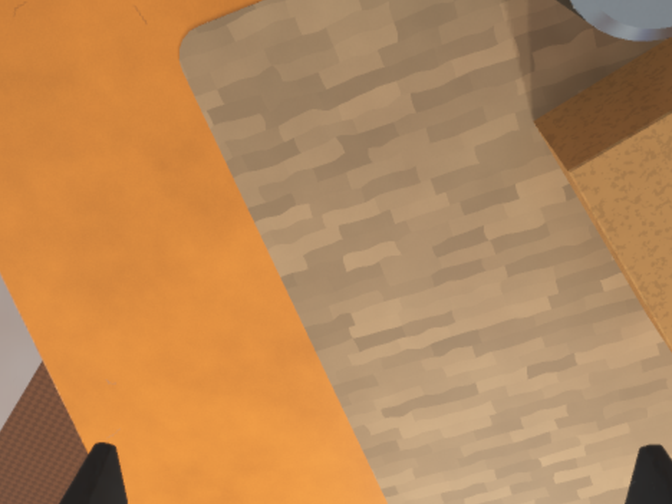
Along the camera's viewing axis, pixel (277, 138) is 35cm out.
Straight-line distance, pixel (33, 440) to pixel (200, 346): 121cm.
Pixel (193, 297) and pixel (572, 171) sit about 20cm from each other.
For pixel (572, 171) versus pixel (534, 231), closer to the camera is pixel (572, 171).
